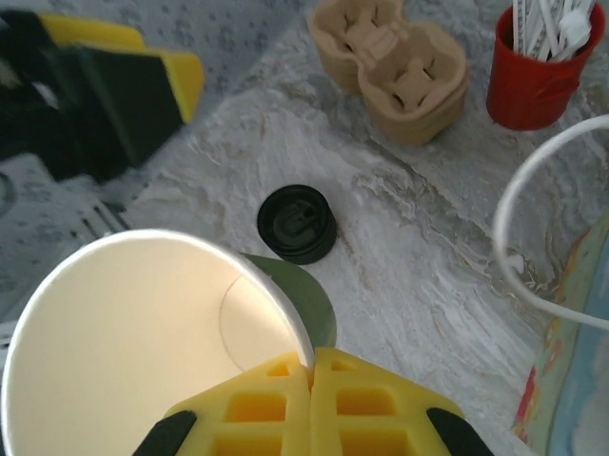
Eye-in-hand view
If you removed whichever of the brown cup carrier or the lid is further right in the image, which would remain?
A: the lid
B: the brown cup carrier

A

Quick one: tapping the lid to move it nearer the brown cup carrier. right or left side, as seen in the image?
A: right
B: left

B

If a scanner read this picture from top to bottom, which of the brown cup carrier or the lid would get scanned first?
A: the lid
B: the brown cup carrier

B

